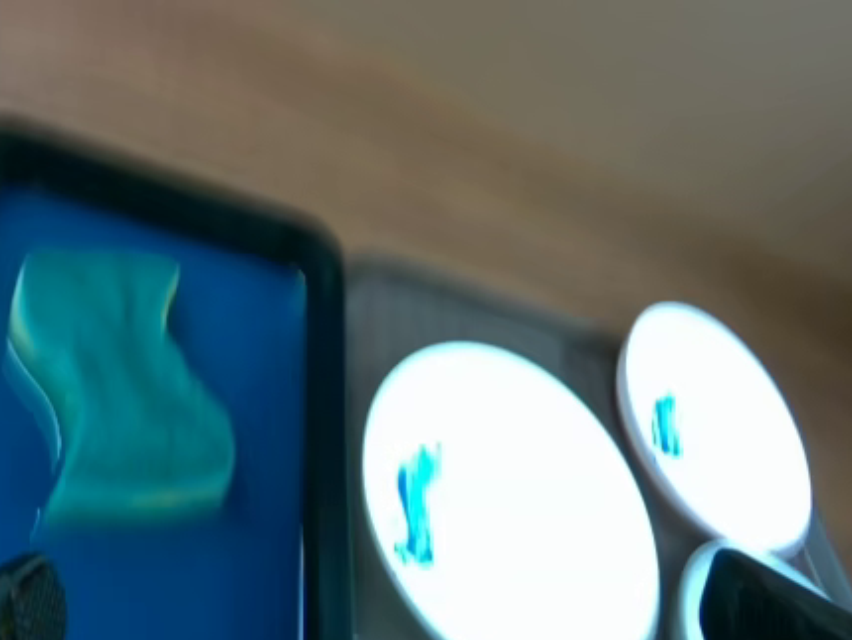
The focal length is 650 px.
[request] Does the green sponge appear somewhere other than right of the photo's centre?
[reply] yes
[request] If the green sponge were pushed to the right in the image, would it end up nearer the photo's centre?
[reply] yes
